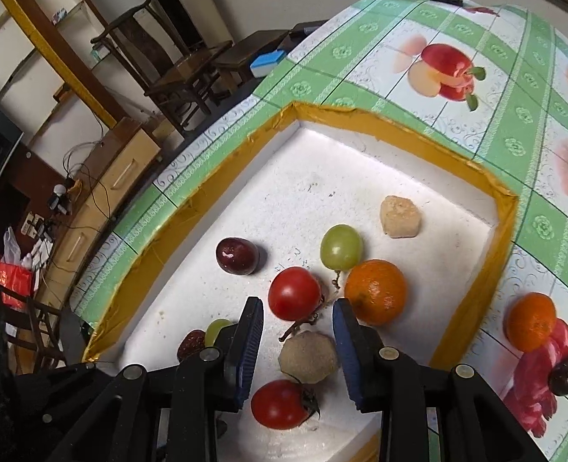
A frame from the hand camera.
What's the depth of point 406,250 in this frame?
15.6 centimetres
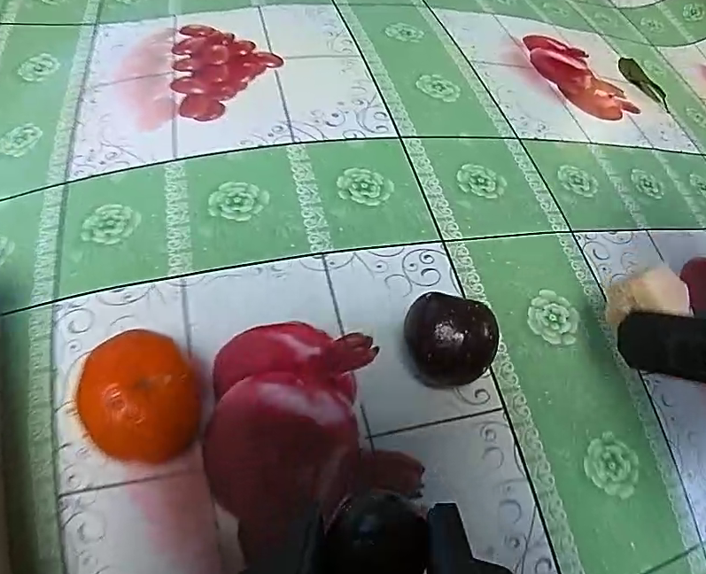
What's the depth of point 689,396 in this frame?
18.3 centimetres
